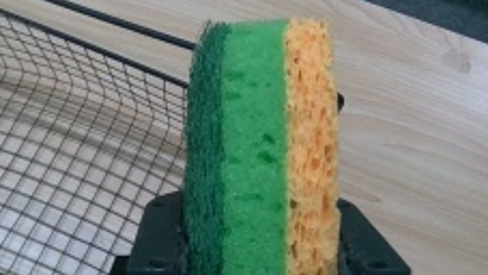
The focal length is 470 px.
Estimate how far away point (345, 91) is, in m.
0.370
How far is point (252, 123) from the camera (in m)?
0.078
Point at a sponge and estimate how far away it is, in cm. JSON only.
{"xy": [261, 215], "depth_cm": 7.7}
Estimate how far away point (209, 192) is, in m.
0.079
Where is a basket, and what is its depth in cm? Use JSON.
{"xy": [74, 112], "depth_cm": 34.4}
